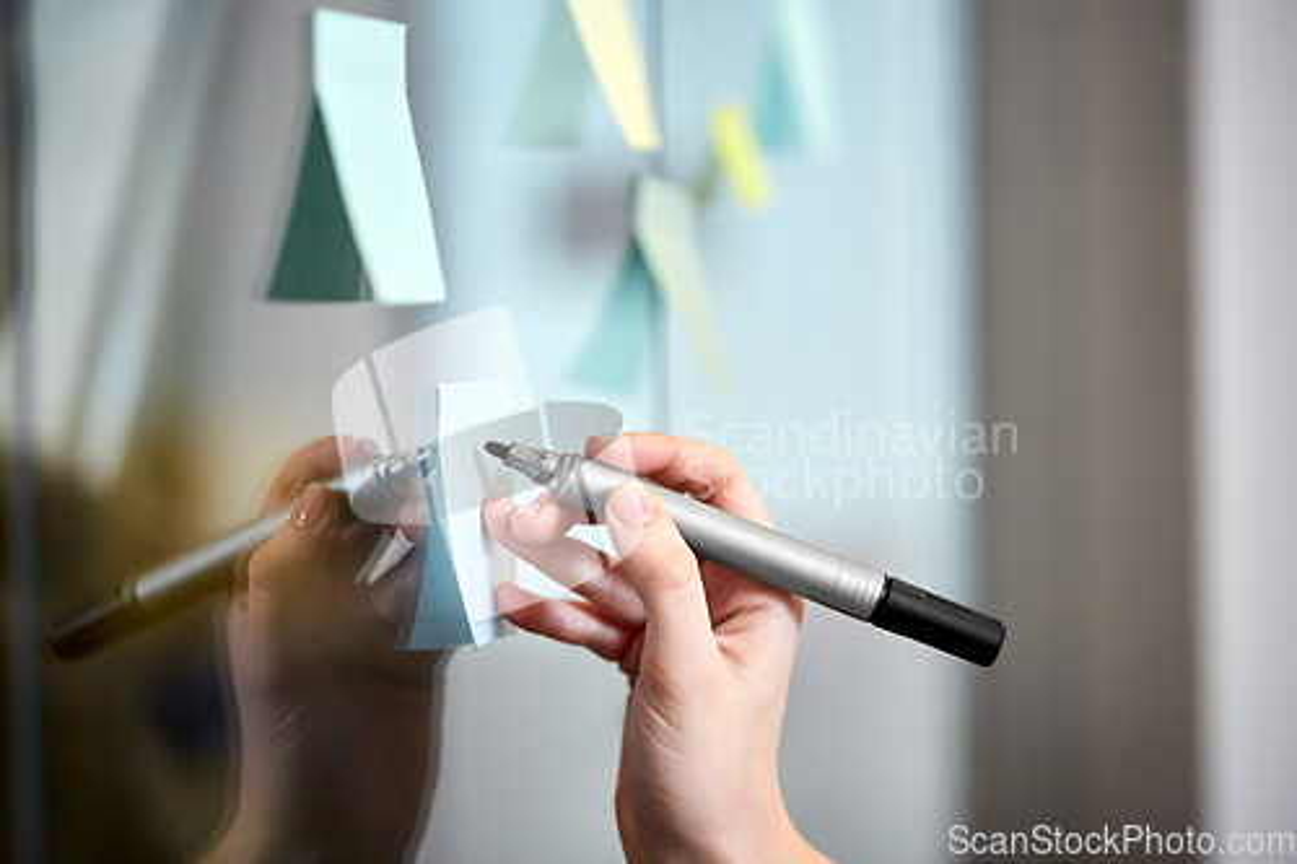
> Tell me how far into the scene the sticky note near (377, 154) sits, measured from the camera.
The depth is 206 mm.
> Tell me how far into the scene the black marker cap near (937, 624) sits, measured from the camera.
The depth is 207 mm.
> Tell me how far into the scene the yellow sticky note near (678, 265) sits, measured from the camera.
The depth is 229 mm.
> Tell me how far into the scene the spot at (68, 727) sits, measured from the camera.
The depth is 209 mm.
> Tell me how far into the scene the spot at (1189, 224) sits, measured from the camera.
The depth is 249 mm.
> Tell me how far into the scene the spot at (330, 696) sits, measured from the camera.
The depth is 213 mm.
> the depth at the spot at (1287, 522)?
It's roughly 252 mm from the lens.
